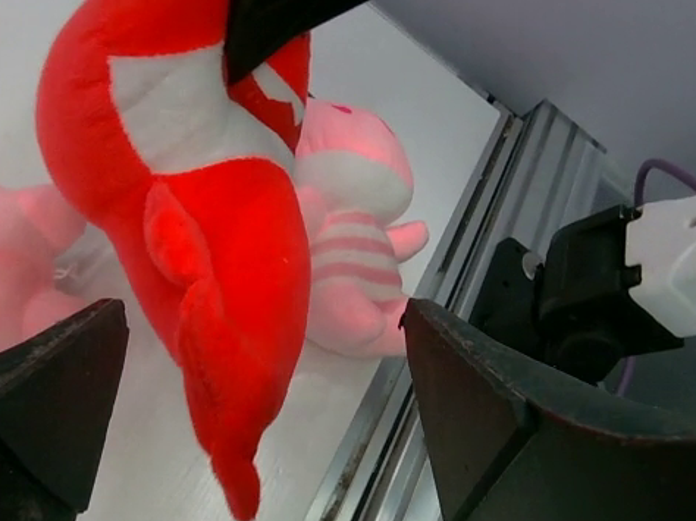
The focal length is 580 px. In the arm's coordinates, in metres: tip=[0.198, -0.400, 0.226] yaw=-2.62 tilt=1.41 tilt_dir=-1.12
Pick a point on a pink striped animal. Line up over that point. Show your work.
Pink striped animal: at (353, 178)
Going straight down, the gripper lands at: (234, 341)
Error right in the image ≈ 0.103 m
Error up in the image ≈ 0.154 m
Image right, in the arm's axes = (cos(yaw), sin(yaw)) = (cos(-2.62), sin(-2.62)) = (-0.867, -0.498)
Image up, in the arm's axes = (-sin(yaw), cos(yaw)) = (0.498, -0.867)
Move = error right × image right + error up × image up = 0.103 × (-0.867, -0.498) + 0.154 × (0.498, -0.867) = (-0.013, -0.185) m
Goal = tip + move = (0.198, -0.400) + (-0.013, -0.185) = (0.185, -0.585) m
Length of the move = √((-0.013)² + (-0.185)²) = 0.185 m
Lined up before the move (within 0.02 m)? 0.185 ≥ 0.02, so no
